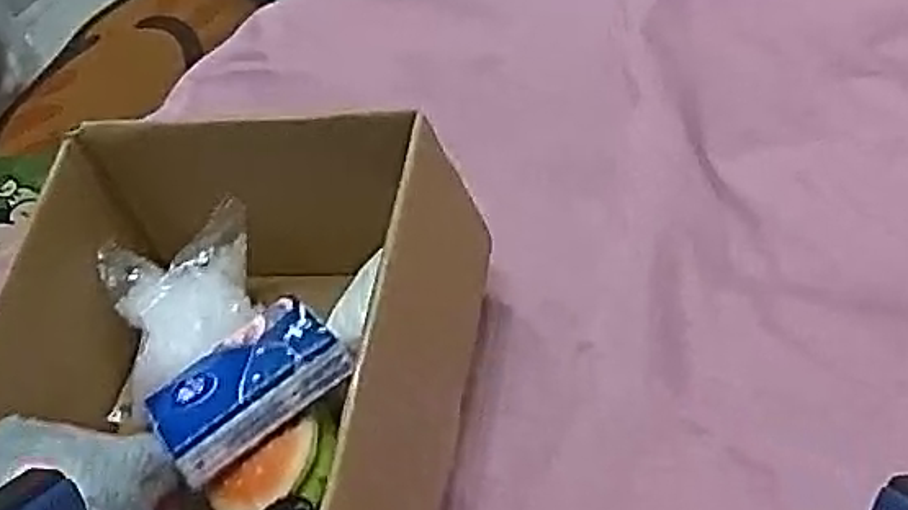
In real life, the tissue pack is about 70 mm long.
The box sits 392 mm from the camera.
